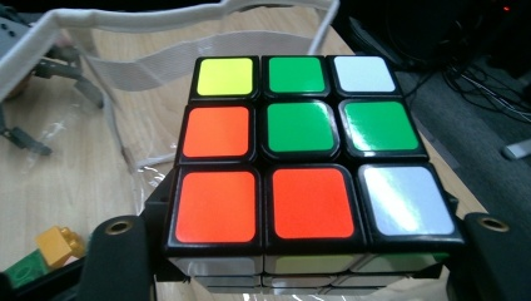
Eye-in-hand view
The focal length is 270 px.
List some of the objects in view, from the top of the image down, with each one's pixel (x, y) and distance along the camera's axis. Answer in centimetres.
1. black cable: [500, 103]; 150.6 cm
2. yellow toy block: [56, 245]; 23.9 cm

